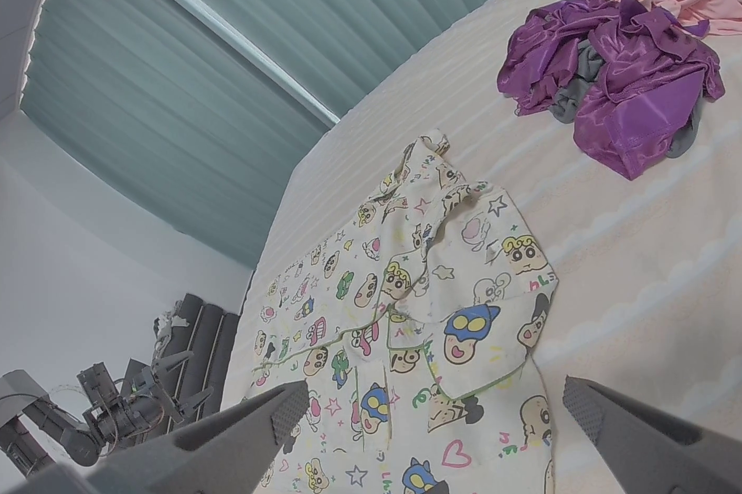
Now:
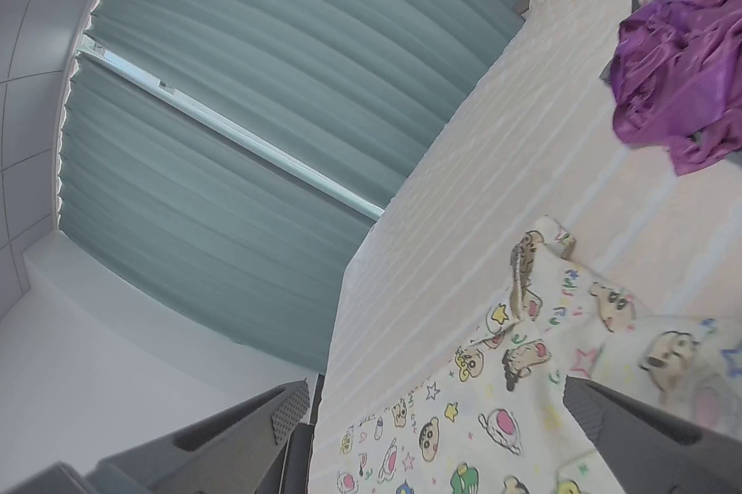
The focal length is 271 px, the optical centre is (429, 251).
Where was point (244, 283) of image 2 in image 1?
[195, 171]
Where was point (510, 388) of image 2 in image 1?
[382, 222]
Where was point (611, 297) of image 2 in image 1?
[449, 173]
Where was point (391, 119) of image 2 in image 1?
[367, 37]
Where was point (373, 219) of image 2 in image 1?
[328, 126]
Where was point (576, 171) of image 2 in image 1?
[471, 106]
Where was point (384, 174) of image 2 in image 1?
[347, 86]
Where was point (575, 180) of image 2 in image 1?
[467, 112]
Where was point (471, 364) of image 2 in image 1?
[367, 216]
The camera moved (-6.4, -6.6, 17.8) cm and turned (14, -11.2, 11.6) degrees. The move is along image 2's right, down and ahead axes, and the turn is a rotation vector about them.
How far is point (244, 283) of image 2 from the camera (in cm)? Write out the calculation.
Same point in image 1: (195, 171)
Lens distortion: too large to triangulate
Depth: about 169.7 cm
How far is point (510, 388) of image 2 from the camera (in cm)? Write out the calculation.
Same point in image 1: (382, 222)
Lens distortion: too large to triangulate
Depth: about 23.4 cm
